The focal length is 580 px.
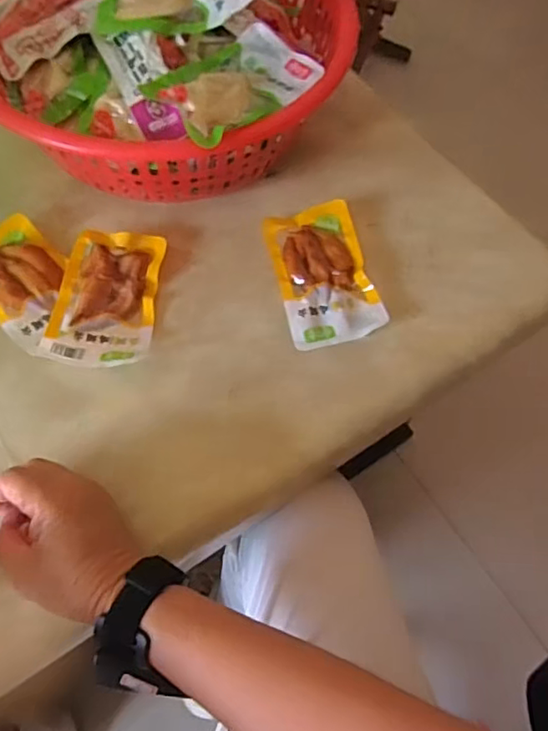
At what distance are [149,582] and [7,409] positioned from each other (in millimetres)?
202

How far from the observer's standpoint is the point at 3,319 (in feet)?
1.626

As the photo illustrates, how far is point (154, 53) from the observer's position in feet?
1.553

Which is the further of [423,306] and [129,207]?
[129,207]

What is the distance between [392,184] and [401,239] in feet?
0.244

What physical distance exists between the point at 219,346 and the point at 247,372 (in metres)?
0.035

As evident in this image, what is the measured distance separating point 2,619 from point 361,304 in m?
0.364

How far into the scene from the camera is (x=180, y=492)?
0.439m

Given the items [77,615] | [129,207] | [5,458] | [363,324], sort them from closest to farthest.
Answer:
[77,615] → [5,458] → [363,324] → [129,207]

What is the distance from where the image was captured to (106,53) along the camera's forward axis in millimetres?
490

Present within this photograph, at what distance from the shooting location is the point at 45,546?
35.8 centimetres

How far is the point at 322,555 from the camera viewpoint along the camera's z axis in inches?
18.00

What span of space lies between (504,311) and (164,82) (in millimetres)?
343

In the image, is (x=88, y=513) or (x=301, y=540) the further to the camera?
(x=301, y=540)

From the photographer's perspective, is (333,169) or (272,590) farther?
(333,169)

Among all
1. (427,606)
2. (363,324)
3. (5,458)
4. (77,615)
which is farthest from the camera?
(427,606)

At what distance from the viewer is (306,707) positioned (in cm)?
29.6

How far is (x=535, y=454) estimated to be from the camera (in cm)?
108.9

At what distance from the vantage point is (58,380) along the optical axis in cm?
46.8

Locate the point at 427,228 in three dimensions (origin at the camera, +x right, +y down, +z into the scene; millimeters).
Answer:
(148, -131, 563)

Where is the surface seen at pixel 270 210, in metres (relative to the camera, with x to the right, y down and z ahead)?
(-0.004, -0.152, 0.572)

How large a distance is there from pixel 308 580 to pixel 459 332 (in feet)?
0.795

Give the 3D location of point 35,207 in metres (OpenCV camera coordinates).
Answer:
(-0.237, -0.157, 0.581)
